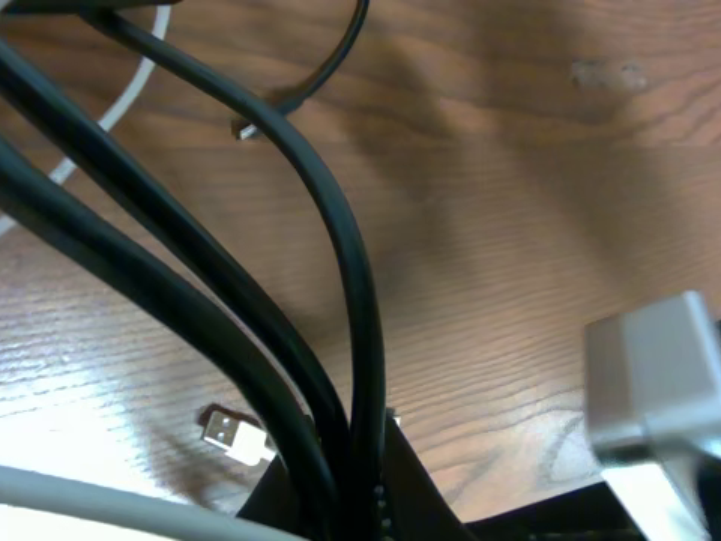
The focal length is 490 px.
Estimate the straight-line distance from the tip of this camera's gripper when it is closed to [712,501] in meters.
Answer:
0.059

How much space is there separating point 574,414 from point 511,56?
0.236m

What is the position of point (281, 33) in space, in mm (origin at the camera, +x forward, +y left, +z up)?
(201, 33, 98)

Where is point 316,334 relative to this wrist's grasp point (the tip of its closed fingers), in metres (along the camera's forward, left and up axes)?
(0.128, 0.017, 0.005)

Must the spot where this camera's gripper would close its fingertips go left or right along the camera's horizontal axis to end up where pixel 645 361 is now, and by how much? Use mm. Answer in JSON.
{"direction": "right", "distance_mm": 51}

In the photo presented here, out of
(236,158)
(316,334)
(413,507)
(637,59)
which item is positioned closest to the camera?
(413,507)

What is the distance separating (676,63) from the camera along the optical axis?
1.210 ft

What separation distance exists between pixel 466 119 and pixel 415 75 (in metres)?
0.039

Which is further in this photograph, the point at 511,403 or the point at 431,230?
the point at 511,403

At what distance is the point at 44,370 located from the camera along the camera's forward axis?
16.6 centimetres

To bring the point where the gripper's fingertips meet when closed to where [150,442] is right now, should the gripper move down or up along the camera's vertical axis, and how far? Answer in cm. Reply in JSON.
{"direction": "down", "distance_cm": 3.3}

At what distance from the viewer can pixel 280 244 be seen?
0.687 feet

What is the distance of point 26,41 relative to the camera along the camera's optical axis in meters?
0.155

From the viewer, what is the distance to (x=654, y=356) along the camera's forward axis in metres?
0.083

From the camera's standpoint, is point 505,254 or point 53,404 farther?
point 505,254

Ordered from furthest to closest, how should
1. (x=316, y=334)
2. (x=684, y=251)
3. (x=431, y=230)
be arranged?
(x=684, y=251), (x=431, y=230), (x=316, y=334)

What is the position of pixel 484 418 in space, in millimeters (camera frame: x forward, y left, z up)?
(289, -73, -87)

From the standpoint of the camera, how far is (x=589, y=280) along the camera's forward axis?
0.333m

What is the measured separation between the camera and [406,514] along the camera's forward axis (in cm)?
6.1

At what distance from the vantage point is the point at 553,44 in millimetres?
292

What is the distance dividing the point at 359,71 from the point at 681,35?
0.967ft

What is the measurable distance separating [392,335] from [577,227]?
6.20 inches

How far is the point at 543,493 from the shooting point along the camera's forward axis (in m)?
0.327

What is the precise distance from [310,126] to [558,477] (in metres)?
0.284

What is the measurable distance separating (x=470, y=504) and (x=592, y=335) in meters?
0.231

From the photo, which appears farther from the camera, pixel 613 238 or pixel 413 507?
pixel 613 238

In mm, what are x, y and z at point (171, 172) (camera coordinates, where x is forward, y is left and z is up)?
(183, 72, 37)
